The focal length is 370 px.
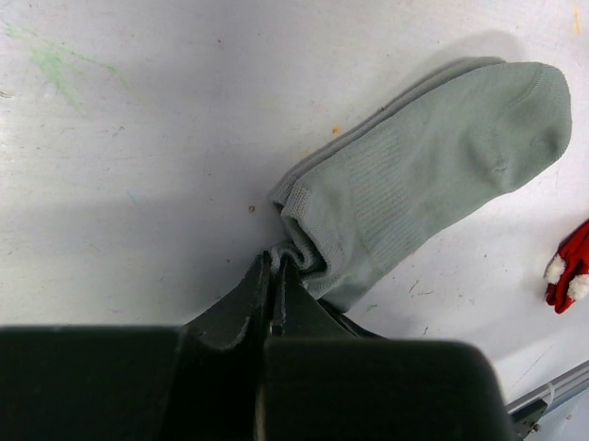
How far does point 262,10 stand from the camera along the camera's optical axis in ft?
0.356

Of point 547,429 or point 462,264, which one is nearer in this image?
point 462,264

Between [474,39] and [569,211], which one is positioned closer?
[474,39]

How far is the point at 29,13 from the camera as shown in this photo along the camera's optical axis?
0.085 metres

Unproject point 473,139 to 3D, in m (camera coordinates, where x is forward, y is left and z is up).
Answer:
(0.170, -0.083, 0.037)

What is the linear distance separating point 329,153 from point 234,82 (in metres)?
0.046

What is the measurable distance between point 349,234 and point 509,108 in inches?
3.77

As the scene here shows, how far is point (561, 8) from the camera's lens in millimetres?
168

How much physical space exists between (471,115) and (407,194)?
0.045 metres

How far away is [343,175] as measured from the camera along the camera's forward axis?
0.472 feet

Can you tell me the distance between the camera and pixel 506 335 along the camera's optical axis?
12.90 inches

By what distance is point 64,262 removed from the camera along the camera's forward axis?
0.115 meters

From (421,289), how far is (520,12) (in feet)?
0.485

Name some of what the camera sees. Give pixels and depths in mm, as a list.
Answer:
- short grey knitted sock (427, 171): 167 mm
- white desk (133, 134): 107 mm

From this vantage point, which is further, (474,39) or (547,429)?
(547,429)

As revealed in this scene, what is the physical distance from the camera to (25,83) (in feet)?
0.296

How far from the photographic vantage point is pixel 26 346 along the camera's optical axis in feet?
0.107

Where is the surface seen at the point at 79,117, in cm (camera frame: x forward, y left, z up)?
(9.9, 5.8, 2.8)
